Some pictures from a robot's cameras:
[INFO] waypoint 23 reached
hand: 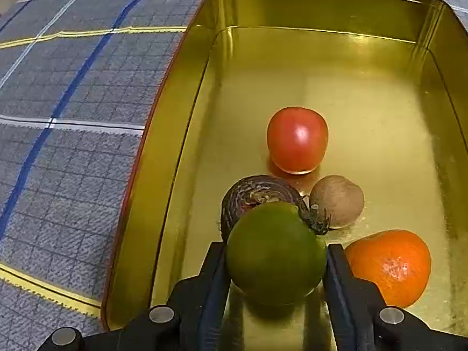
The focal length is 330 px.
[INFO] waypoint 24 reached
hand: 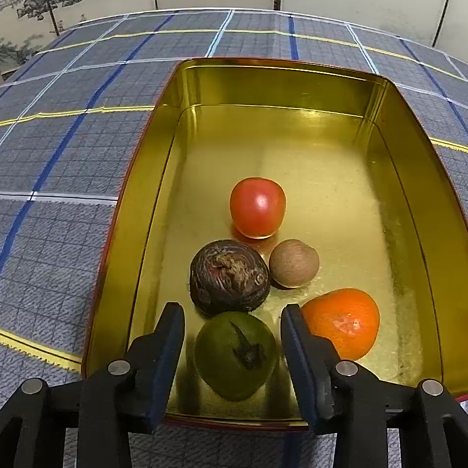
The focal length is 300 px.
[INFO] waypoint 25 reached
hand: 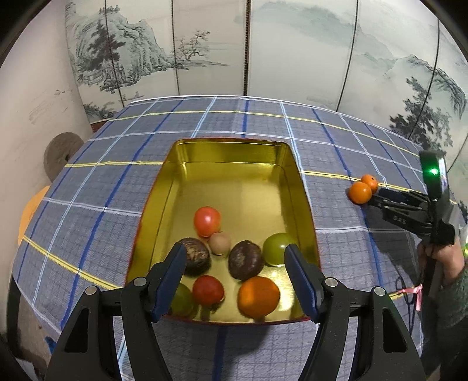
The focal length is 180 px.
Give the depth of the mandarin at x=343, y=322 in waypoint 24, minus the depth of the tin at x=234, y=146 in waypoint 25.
-14.9 cm
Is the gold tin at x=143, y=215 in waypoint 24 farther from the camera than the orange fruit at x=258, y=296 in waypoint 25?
yes
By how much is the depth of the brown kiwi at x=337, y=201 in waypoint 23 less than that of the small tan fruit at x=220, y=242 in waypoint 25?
3.8 cm
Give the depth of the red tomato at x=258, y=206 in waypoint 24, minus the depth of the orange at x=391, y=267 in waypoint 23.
3.6 cm
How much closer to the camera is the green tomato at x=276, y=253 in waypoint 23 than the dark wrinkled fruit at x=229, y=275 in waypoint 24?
3.7 cm
